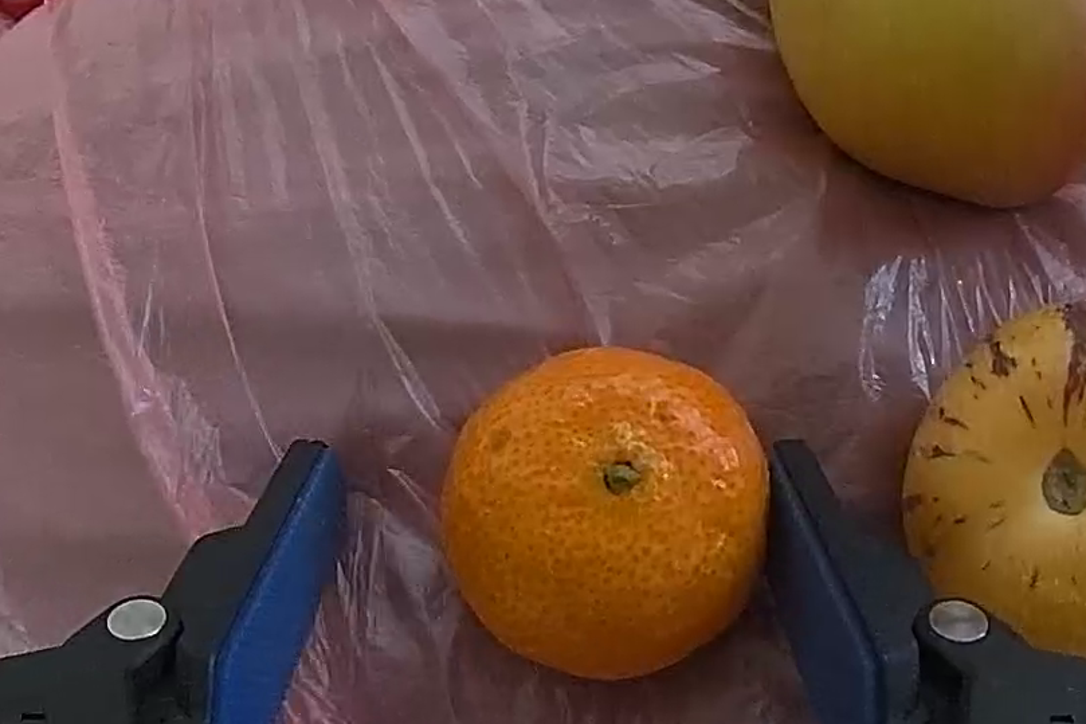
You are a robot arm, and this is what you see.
Query: Suppose the orange tangerine at (606, 515) is pushed on its right side, camera view. Does it slide toward the striped yellow melon?
A: yes
B: no
Result: B
Query: Which should a helper touch first if told to work through the objects from left to right in this photo, the orange tangerine at (606, 515) or the striped yellow melon?
A: the orange tangerine
B: the striped yellow melon
Result: A
